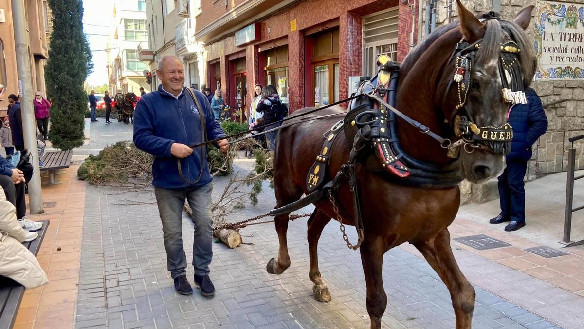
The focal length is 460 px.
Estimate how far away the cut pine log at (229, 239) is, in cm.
544.5
